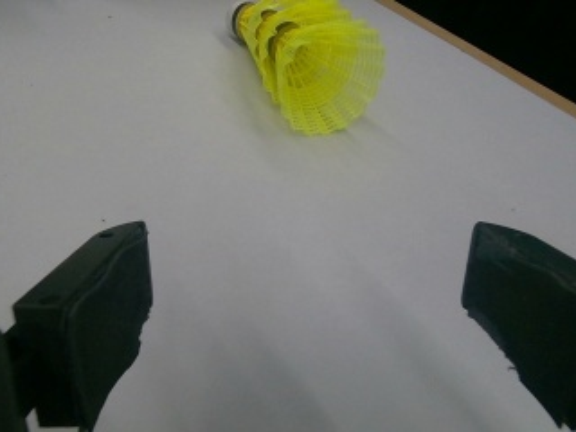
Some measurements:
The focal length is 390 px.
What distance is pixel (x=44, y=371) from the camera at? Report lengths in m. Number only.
0.062
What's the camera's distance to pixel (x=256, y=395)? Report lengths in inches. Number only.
5.0
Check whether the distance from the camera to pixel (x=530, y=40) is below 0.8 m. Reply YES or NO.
NO
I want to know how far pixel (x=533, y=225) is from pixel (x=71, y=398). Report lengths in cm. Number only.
23.7
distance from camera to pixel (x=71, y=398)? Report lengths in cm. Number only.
6.2
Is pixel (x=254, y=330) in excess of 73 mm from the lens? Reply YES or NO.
YES
